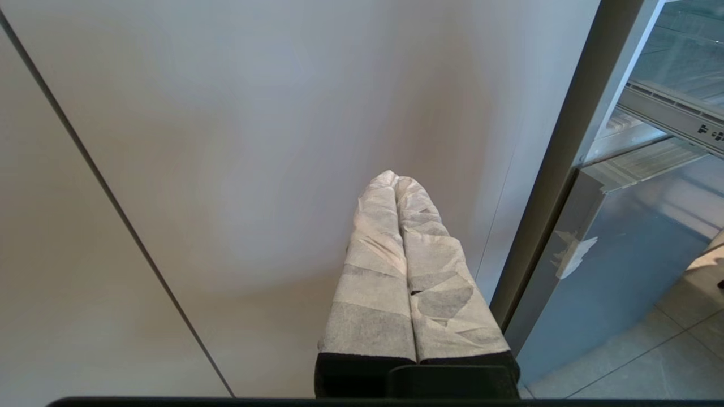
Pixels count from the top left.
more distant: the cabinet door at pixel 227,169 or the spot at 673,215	the spot at 673,215
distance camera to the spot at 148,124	11.6 in
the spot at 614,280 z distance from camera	30.3 in
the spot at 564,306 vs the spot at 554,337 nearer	the spot at 564,306
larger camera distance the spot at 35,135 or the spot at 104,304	the spot at 104,304
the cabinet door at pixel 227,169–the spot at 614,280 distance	31.7 in
